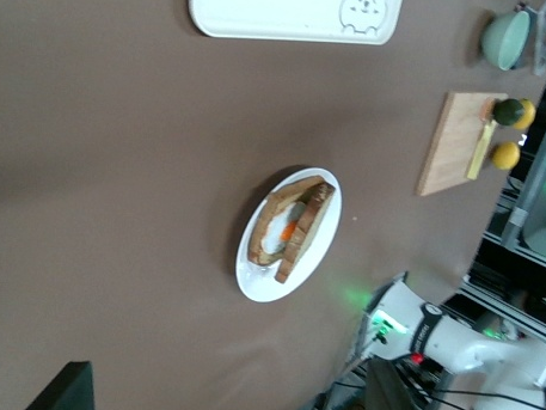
plate pixel - (259,281)
farther one between point (516,121) and point (16,41) - point (516,121)
point (311,66) depth value - 0.623 m
